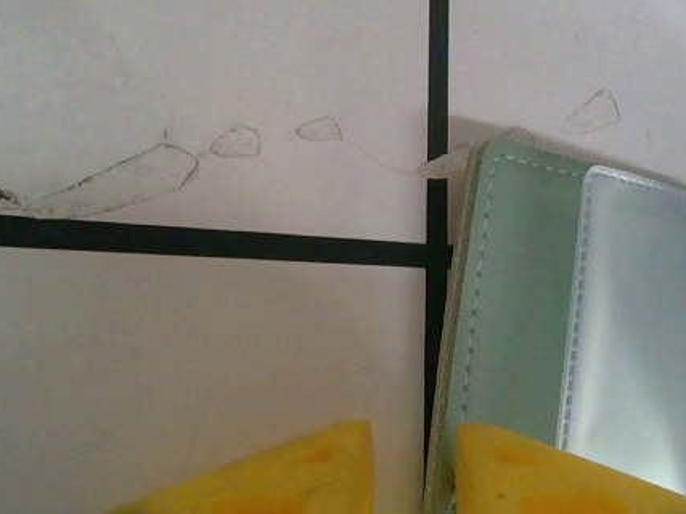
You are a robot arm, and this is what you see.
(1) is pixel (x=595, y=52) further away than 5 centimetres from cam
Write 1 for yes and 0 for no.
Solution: 1
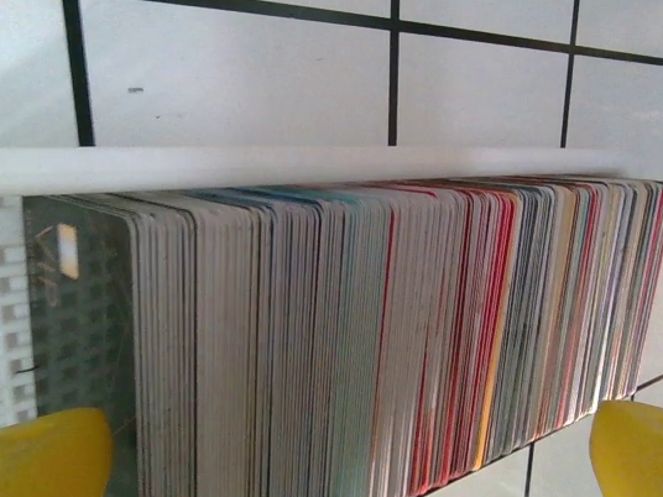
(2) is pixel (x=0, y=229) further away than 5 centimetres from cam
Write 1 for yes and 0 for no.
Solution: 1
